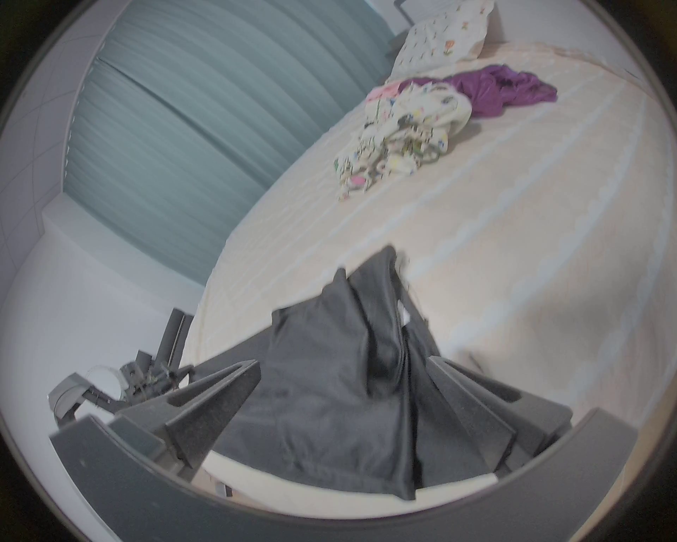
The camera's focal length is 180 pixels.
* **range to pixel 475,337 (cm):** 11.2
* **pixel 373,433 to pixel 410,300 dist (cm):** 11.6
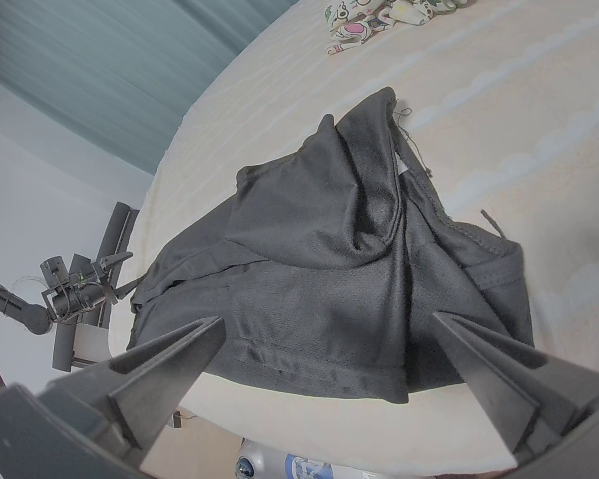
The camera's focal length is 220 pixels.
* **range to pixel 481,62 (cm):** 11.4
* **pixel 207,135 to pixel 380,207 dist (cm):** 58.9
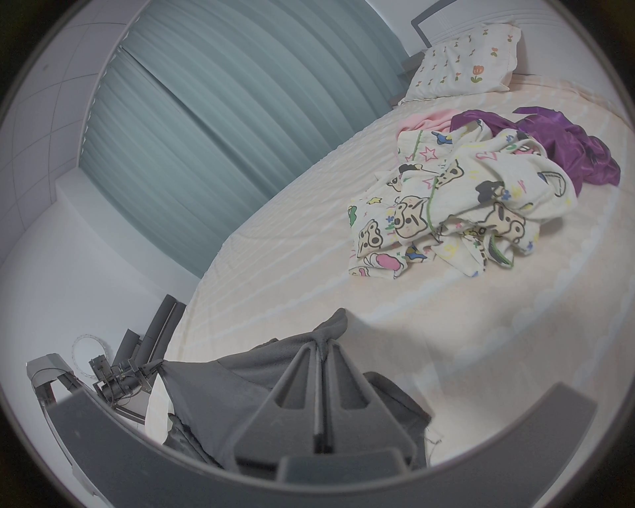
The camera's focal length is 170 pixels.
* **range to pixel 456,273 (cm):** 14.6
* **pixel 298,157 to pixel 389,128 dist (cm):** 85.3
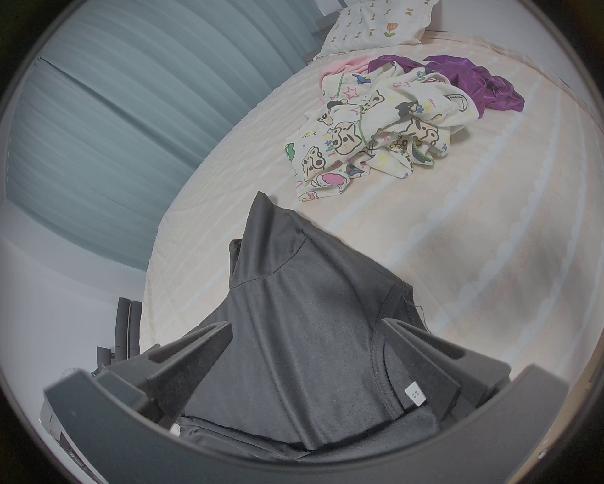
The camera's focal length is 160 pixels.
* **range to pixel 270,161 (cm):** 36.5
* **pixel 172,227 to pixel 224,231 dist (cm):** 61.3
